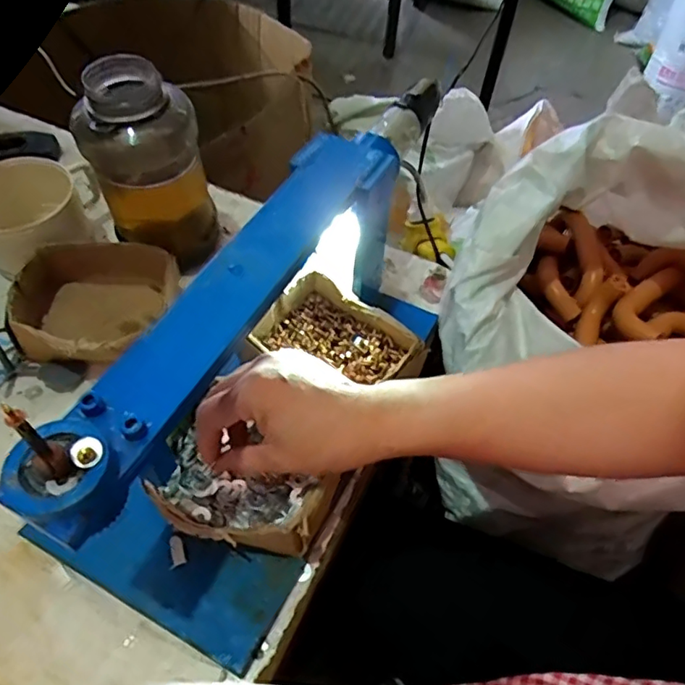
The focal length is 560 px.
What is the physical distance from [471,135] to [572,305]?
643 mm

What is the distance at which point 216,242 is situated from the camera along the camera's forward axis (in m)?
0.612

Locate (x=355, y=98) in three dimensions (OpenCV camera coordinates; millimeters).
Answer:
(28, -501, 1161)

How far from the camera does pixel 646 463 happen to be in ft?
1.142

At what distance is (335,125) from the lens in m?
1.186

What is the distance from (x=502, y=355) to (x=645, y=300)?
0.243 m

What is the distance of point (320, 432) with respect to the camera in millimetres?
361

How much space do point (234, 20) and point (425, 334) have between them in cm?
100.7

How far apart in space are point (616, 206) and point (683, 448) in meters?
0.396

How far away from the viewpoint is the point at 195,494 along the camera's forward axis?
1.380 ft

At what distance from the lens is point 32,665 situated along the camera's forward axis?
38.3 centimetres

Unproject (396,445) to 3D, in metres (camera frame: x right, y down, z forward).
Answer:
(0.035, 0.066, 0.363)

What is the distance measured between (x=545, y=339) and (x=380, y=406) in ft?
0.805

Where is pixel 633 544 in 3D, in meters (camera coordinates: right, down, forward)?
(0.439, 0.305, 0.851)

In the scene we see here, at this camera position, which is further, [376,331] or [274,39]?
[274,39]

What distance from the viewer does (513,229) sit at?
1.786 feet

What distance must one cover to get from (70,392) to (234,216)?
27.0cm

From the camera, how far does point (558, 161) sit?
1.809 feet

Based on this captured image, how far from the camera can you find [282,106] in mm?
1118

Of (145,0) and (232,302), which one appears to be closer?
(232,302)

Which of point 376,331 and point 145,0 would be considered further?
point 145,0

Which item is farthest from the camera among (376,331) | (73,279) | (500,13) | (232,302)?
(500,13)

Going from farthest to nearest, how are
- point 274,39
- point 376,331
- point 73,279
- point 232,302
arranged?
point 274,39, point 73,279, point 376,331, point 232,302
